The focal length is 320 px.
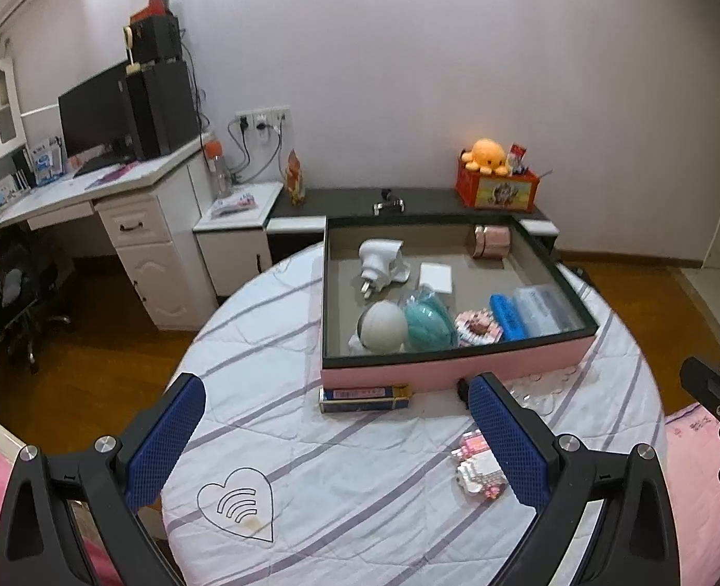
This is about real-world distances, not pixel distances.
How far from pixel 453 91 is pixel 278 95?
0.733 metres

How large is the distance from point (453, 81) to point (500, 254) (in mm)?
1067

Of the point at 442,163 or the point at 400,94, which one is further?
the point at 442,163

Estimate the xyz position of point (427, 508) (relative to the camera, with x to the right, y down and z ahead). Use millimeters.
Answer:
(54, 163, 200)

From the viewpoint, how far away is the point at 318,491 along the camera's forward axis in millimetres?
211

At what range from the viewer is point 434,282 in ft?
1.181

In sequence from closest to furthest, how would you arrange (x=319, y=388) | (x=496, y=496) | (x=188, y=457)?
(x=496, y=496) → (x=188, y=457) → (x=319, y=388)

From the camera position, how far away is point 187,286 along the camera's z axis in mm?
1096

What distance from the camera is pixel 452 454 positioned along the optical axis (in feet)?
0.766

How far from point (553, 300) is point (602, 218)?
172.7 cm

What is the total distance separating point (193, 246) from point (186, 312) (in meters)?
0.286

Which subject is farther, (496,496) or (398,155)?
(398,155)

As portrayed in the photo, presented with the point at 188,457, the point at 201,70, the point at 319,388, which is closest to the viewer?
the point at 188,457

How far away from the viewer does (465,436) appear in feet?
0.763

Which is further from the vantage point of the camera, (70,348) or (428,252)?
(70,348)

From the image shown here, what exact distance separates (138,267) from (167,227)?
0.830ft

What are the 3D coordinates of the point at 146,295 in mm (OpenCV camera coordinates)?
(-885, 17, 1119)

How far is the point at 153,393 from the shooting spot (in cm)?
102.3

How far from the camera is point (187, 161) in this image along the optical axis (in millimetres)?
1020

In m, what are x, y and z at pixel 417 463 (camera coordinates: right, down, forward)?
(0.048, 0.137, 0.230)

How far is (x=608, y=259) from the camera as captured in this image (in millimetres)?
1628

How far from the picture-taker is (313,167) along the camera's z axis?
1332 millimetres

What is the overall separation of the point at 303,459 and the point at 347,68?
4.311 ft
